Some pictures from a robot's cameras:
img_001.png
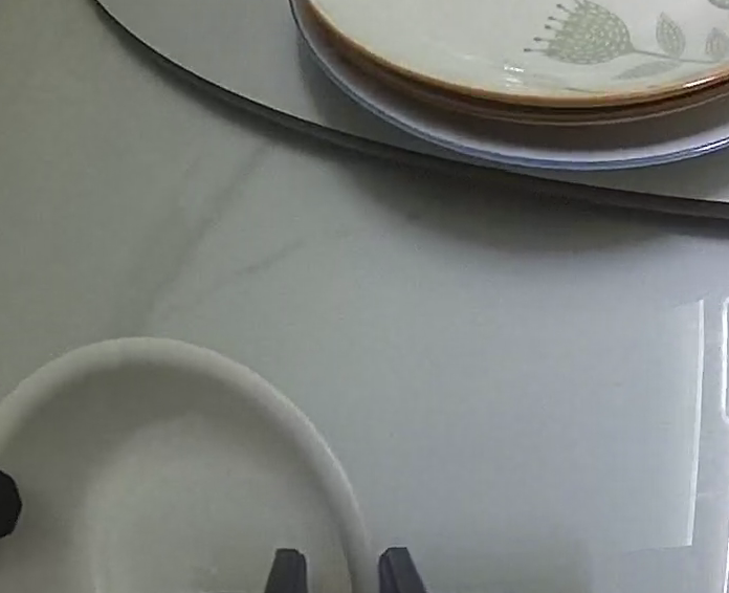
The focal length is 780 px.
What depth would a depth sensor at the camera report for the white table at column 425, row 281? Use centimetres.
The white table at column 425, row 281 sits 26.6 cm from the camera.
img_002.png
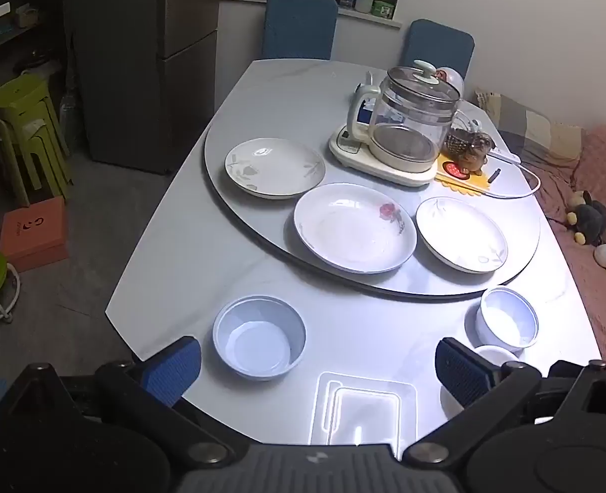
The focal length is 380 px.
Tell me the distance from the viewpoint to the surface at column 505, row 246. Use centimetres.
In this image, the depth of the surface at column 505, row 246 is roughly 62.6 cm.
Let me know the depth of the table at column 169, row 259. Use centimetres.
The distance from the camera to the table at column 169, row 259 comes out to 57.7 cm.
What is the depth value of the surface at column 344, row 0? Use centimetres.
The photo places the surface at column 344, row 0 at a depth of 170.0 cm.
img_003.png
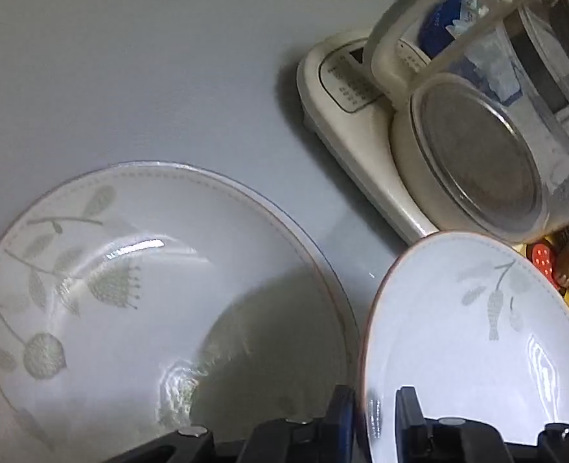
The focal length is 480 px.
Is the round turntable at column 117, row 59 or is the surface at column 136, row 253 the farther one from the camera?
Of the round turntable at column 117, row 59 and the surface at column 136, row 253, the one farther from the camera is the round turntable at column 117, row 59.
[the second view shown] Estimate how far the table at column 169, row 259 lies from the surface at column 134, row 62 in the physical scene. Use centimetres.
The actual distance between the surface at column 134, row 62 and the table at column 169, row 259 is close to 135.9 cm.
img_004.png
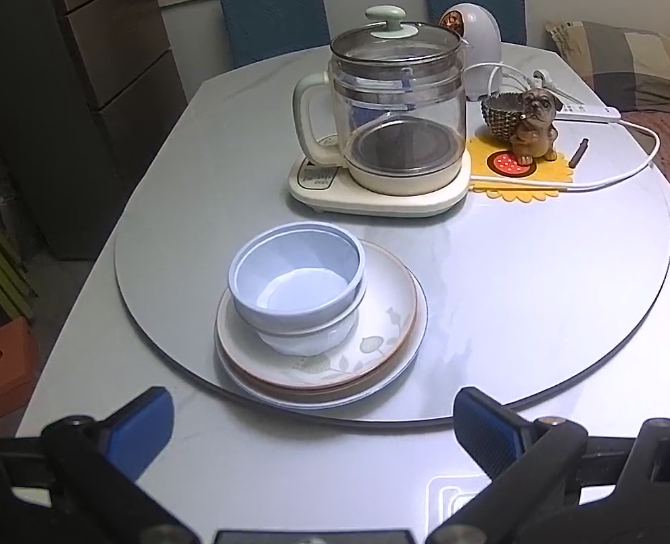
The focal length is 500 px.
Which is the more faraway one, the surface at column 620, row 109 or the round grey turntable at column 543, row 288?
Of the surface at column 620, row 109 and the round grey turntable at column 543, row 288, the one sitting further away is the surface at column 620, row 109.
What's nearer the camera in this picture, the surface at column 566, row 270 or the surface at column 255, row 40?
Weighing the surface at column 566, row 270 against the surface at column 255, row 40 for camera distance, the nearer is the surface at column 566, row 270.
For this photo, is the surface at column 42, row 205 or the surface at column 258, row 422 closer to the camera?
For the surface at column 42, row 205 versus the surface at column 258, row 422, closer to the camera is the surface at column 258, row 422.
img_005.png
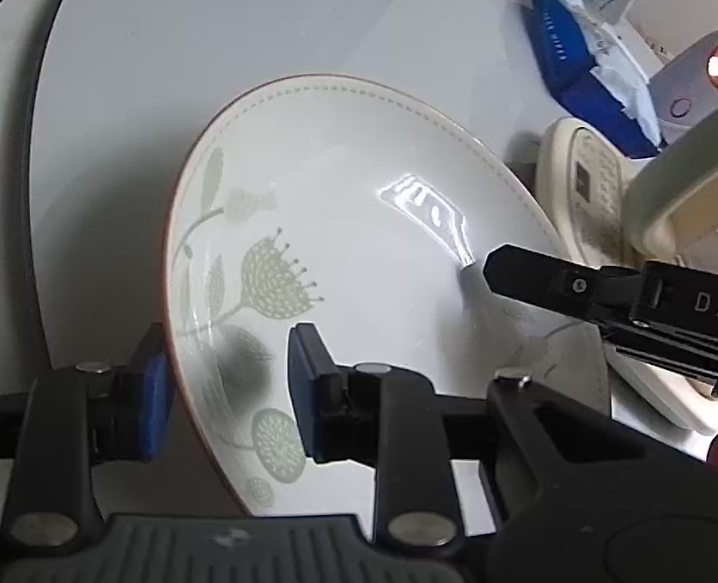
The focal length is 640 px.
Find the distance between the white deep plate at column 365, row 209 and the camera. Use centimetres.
The estimated depth of the white deep plate at column 365, row 209 from the camera is 23.3 cm.
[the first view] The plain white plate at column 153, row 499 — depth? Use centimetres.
The plain white plate at column 153, row 499 appears at a camera distance of 17.8 cm.
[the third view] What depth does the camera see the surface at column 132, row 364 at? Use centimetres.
In camera coordinates, the surface at column 132, row 364 has a depth of 22.2 cm.
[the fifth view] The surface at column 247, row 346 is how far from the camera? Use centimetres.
The range from the camera to the surface at column 247, row 346 is 18.8 cm.
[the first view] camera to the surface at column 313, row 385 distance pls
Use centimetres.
Looking through the camera, the surface at column 313, row 385 is about 26.7 cm away.
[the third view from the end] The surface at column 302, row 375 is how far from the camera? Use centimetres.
Relative to the camera, the surface at column 302, row 375 sits at a depth of 25.1 cm.
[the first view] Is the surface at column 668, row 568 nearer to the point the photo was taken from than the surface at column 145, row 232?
yes
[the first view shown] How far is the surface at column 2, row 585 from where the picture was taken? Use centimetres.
The distance from the camera to the surface at column 2, row 585 comes out to 16.8 cm.
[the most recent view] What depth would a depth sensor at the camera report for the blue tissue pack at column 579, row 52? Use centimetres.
From the lens, the blue tissue pack at column 579, row 52 is about 50.5 cm away.
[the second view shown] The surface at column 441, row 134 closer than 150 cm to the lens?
yes
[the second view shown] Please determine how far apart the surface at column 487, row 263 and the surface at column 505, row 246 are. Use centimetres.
Measured in 3D, the distance from the surface at column 487, row 263 to the surface at column 505, row 246 is 5.6 cm.
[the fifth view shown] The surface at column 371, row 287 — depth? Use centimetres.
The estimated depth of the surface at column 371, row 287 from the camera is 22.9 cm.
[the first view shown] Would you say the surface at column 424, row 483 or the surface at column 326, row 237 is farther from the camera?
Of the surface at column 424, row 483 and the surface at column 326, row 237, the camera is farther from the surface at column 326, row 237.
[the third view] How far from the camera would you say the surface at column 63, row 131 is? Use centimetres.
By my estimate, the surface at column 63, row 131 is 27.8 cm from the camera.
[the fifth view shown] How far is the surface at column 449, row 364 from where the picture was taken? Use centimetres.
The surface at column 449, row 364 lies at roughly 23.6 cm from the camera.
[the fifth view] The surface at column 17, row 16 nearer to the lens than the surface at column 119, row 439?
no
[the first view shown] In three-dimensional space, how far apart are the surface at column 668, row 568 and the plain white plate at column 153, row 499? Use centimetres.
A straight line from the surface at column 668, row 568 to the plain white plate at column 153, row 499 would be 14.8 cm long.
